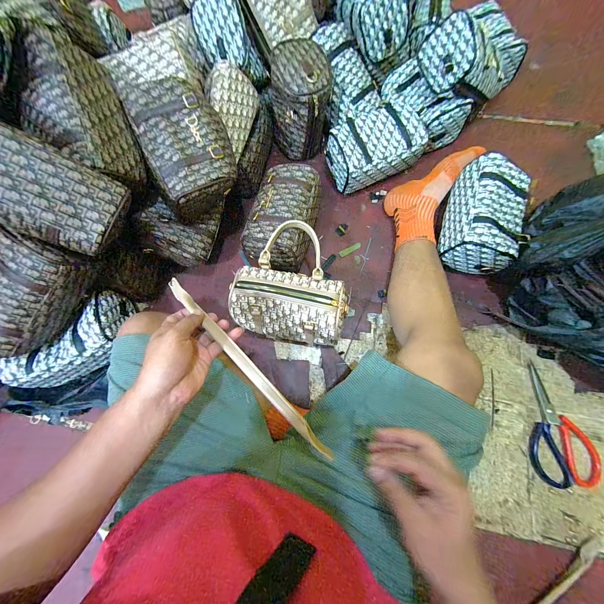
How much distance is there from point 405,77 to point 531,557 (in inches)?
42.97

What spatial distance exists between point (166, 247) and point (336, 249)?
0.391 m

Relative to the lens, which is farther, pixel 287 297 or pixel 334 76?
pixel 334 76

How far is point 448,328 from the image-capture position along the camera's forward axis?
0.440 metres

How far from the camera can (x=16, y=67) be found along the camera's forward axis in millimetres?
401

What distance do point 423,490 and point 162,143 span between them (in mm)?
652

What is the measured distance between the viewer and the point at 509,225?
551 mm

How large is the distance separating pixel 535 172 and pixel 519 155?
8.3cm

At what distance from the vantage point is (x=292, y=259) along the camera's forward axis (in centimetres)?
57.7

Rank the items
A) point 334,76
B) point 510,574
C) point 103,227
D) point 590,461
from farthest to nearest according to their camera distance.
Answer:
point 334,76 > point 590,461 > point 510,574 > point 103,227

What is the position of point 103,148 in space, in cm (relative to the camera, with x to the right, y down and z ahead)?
(-32.5, -25.1, 43.2)

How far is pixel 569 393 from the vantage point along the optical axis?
536 mm

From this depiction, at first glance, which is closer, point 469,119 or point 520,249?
point 520,249

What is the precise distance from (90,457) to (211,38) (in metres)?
0.847

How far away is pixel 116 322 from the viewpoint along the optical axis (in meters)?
0.543

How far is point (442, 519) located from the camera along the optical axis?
0.241 m

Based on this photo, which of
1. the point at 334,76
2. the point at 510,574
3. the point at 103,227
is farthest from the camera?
the point at 334,76

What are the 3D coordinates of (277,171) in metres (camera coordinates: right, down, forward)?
(-0.056, -0.300, 0.608)

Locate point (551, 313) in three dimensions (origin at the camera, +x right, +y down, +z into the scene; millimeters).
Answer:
(504, 24, 533)

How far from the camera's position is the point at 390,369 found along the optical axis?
413 millimetres

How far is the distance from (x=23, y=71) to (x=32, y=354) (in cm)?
48.2

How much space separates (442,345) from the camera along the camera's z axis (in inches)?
16.34

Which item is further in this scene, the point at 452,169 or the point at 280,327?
the point at 452,169
